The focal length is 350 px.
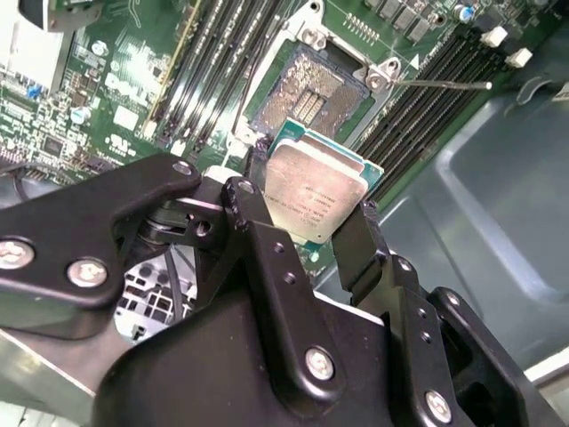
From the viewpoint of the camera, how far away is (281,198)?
0.482 feet

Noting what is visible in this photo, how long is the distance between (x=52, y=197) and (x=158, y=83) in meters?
0.161

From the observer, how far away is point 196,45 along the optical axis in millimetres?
196

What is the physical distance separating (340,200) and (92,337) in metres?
0.108

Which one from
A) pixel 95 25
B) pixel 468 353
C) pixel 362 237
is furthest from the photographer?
pixel 95 25

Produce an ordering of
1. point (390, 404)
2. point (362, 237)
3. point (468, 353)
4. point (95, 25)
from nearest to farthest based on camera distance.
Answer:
point (390, 404) → point (468, 353) → point (362, 237) → point (95, 25)

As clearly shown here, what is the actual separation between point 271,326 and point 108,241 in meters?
0.036

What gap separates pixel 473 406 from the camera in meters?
0.092

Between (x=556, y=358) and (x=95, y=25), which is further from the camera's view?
(x=95, y=25)

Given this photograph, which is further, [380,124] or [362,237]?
[380,124]

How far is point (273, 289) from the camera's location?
0.073 metres

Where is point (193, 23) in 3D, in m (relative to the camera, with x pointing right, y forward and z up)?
(-0.049, 0.190, 0.103)

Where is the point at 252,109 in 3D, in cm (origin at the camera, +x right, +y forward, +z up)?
(-1.9, 21.9, 6.3)

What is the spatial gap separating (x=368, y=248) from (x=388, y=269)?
1.7 cm

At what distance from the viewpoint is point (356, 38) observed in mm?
197

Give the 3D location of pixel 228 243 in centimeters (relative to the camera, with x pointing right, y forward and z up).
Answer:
(-1.6, 10.0, -0.9)

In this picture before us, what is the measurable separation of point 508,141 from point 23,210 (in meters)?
0.221

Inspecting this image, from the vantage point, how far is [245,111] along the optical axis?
8.63 inches

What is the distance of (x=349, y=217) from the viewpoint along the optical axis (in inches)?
6.00

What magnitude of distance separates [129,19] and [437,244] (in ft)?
0.703

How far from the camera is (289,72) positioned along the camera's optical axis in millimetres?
205

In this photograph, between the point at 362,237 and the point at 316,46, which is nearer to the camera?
the point at 362,237

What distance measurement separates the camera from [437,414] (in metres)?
0.066
